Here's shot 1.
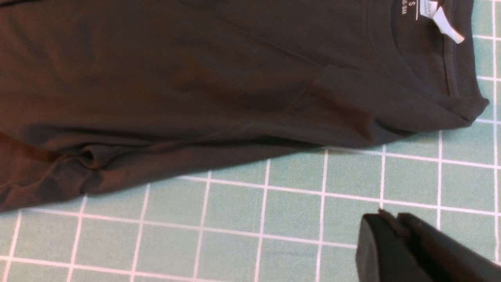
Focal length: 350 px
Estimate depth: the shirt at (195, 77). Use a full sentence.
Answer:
From the lens, the shirt at (195, 77) is about 12.2 inches away.
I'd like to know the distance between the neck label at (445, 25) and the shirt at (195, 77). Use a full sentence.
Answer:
The direct distance between the neck label at (445, 25) and the shirt at (195, 77) works out to 9.0 inches.
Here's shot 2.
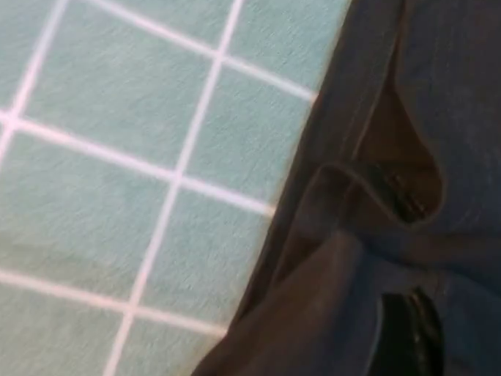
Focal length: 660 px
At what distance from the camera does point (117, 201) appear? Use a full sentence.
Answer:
The estimated depth of point (117, 201) from the camera is 7.7 inches.
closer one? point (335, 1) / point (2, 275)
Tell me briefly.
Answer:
Depth-wise, of point (335, 1) and point (2, 275), the nearer is point (2, 275).
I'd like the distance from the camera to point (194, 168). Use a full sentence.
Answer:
The estimated depth of point (194, 168) from the camera is 7.9 inches.
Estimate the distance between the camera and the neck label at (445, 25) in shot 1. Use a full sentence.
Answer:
The photo places the neck label at (445, 25) in shot 1 at a depth of 12.5 inches.
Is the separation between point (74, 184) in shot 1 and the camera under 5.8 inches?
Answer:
no
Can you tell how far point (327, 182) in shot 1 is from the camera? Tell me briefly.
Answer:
The camera depth at point (327, 182) in shot 1 is 11.8 inches.
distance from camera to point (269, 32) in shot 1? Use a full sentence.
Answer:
The z-distance from the camera to point (269, 32) in shot 1 is 12.6 inches.
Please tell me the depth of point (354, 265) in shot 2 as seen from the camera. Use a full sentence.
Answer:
Point (354, 265) in shot 2 appears at a camera distance of 8.1 inches.
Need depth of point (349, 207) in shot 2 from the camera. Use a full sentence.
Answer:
The distance between the lens and point (349, 207) in shot 2 is 8.4 inches.
